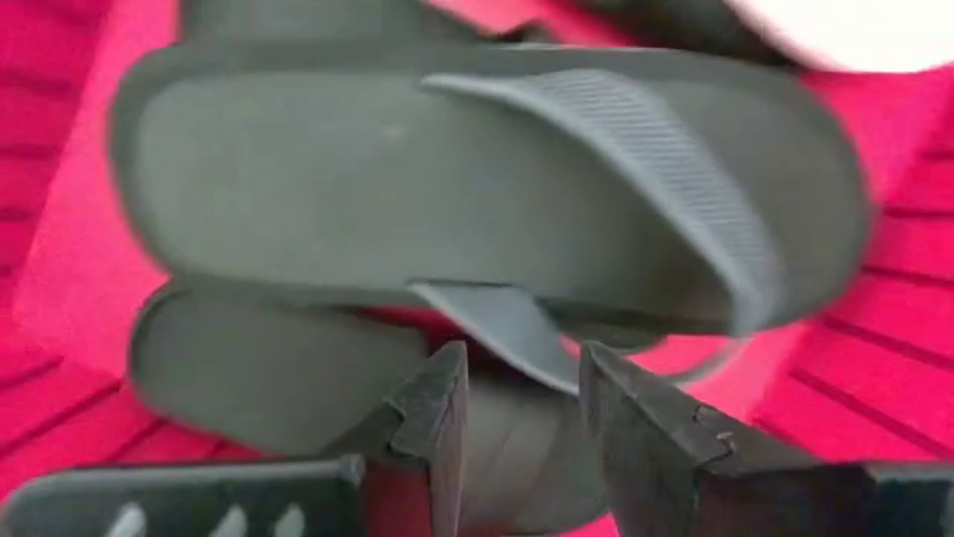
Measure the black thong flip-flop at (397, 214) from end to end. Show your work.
Physical size ≈ 24.1 cm
Opposite edges: (127, 206), (867, 230)
Apparent size = √((867 - 127)² + (230 - 206)²) = 740 px
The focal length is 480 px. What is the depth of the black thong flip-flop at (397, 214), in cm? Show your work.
Distance from the camera = focal length × physical size / apparent size = 480 × 24.1 / 740 = 15.6 cm
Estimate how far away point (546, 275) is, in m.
0.16
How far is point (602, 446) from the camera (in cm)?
9.2
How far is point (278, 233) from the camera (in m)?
0.16
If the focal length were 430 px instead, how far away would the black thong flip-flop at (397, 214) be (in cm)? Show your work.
Distance from the camera = focal length × physical size / apparent size = 430 × 24.1 / 740 = 14.0 cm
